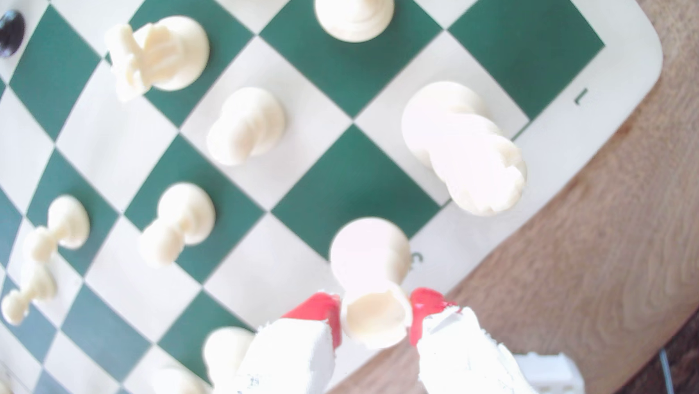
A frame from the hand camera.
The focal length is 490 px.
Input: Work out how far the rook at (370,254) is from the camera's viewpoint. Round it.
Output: 12 centimetres
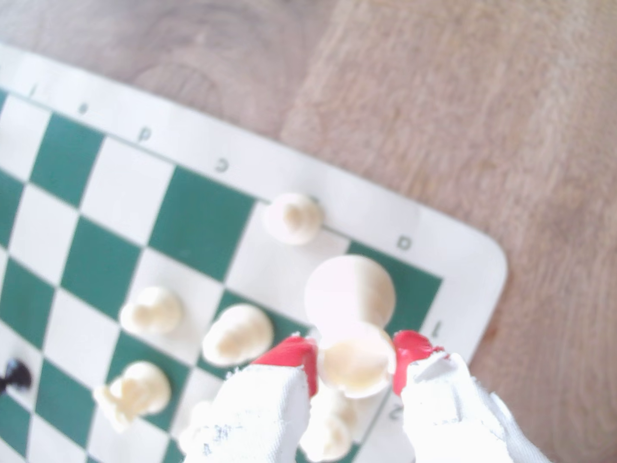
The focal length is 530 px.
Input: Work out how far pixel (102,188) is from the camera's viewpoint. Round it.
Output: 21 centimetres
